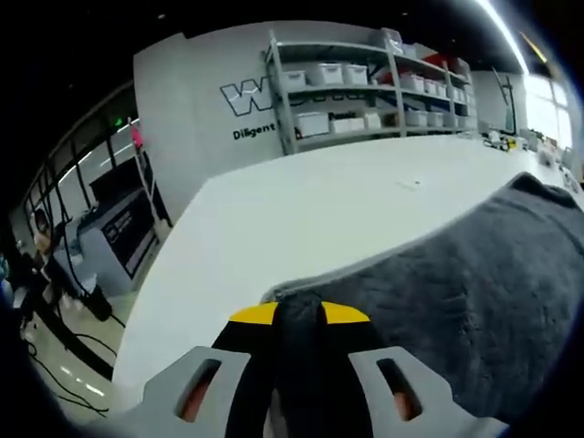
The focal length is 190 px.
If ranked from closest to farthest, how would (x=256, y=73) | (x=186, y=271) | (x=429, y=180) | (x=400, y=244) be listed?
(x=400, y=244) → (x=186, y=271) → (x=429, y=180) → (x=256, y=73)

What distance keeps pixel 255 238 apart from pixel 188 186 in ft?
7.559

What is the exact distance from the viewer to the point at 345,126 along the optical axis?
2.135 m

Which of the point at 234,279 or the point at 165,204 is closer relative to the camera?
the point at 234,279

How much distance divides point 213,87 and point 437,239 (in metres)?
2.566

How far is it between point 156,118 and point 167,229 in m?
1.402

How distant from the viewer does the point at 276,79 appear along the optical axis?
174.4 cm

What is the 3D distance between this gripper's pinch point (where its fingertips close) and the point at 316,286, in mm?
32

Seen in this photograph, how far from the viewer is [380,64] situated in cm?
208.6

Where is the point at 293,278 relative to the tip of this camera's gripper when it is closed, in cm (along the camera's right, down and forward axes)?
(0.1, 0.4, 4.8)

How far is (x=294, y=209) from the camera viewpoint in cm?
30.6

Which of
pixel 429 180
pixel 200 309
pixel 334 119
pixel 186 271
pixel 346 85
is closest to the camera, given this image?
pixel 200 309

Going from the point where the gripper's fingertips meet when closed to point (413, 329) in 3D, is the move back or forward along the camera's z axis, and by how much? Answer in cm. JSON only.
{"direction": "back", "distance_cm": 3.1}

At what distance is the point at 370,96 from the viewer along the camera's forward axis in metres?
2.351

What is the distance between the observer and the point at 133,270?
135.3 cm

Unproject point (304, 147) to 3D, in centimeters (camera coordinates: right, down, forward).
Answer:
(11.4, -90.7, 234.6)

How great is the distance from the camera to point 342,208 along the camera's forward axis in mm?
276

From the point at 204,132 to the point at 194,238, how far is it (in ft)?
7.261

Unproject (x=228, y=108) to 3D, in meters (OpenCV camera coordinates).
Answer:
(-0.808, -1.340, 1.973)

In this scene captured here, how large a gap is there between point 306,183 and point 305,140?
168.2 cm

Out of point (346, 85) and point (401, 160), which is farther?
point (346, 85)

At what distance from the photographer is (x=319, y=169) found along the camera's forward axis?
0.499 m

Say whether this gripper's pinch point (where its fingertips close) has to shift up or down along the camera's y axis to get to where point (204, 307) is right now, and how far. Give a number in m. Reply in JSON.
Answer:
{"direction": "down", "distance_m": 0.033}

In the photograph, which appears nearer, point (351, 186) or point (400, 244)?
point (400, 244)

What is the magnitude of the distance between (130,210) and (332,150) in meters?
2.089

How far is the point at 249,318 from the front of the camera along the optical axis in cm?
8.7

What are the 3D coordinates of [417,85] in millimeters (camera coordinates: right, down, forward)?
(1776, -1942, 1888)
